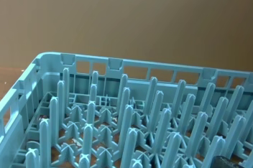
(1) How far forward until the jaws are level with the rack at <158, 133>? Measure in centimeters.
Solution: Roughly 22.5 centimetres
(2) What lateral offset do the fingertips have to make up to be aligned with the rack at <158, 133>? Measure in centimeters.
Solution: Right by 9.2 centimetres
